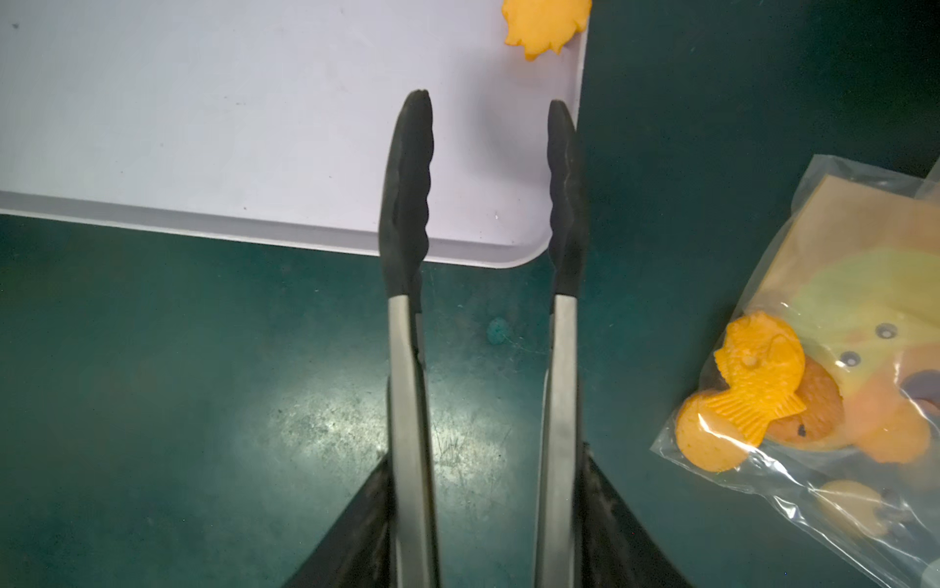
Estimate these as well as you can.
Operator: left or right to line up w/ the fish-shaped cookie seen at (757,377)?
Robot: right
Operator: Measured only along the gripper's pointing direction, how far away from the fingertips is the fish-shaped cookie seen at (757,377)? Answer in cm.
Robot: ~7.0 centimetres
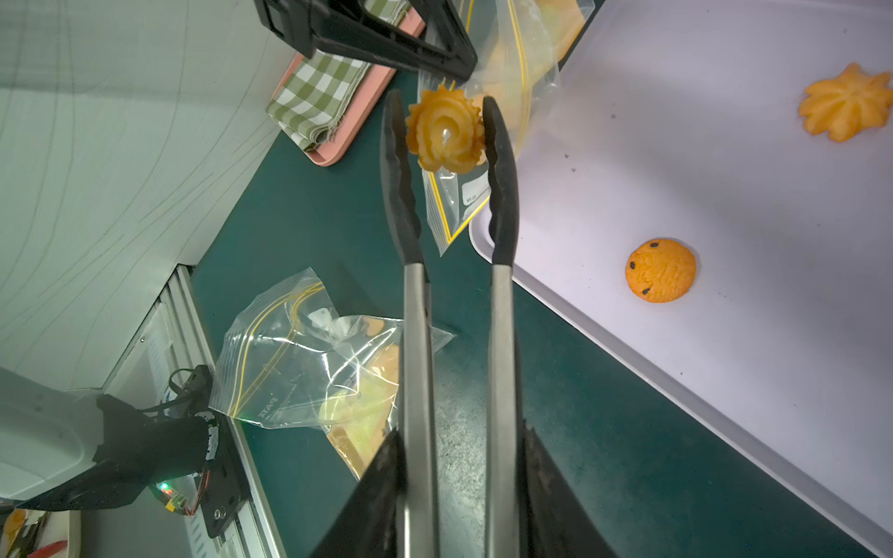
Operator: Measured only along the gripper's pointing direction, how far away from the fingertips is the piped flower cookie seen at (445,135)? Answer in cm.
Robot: ~6.6 centimetres
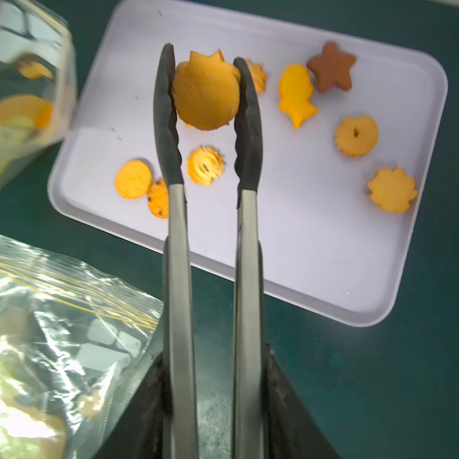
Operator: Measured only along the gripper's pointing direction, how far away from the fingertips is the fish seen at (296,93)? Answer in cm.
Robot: ~23.8 centimetres
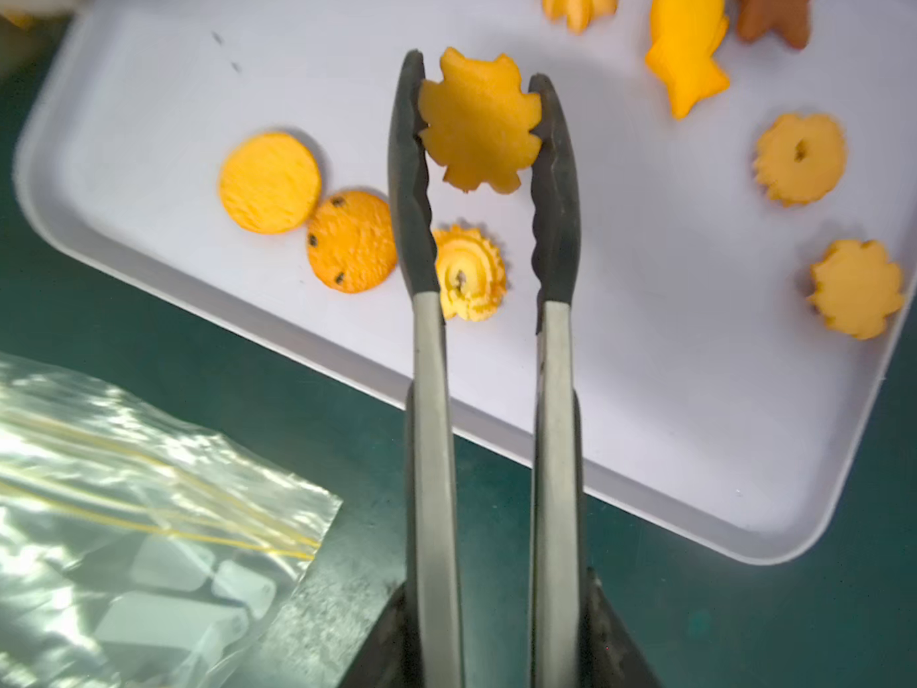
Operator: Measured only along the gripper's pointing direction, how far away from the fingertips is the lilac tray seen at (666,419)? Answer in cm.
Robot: ~11.4 centimetres
